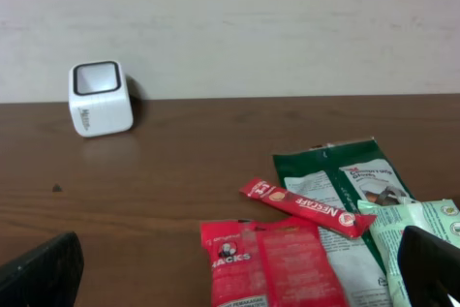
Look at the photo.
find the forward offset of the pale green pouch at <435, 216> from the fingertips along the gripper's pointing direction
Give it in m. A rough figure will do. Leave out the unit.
0.15
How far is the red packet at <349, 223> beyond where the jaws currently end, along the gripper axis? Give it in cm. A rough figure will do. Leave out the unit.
16
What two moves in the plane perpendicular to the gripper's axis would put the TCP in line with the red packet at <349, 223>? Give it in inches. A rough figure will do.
4 to the right, 4 down
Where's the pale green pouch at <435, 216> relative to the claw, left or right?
right
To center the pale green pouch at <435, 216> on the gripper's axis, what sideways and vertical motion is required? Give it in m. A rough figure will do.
0.17 to the right, 0.10 down
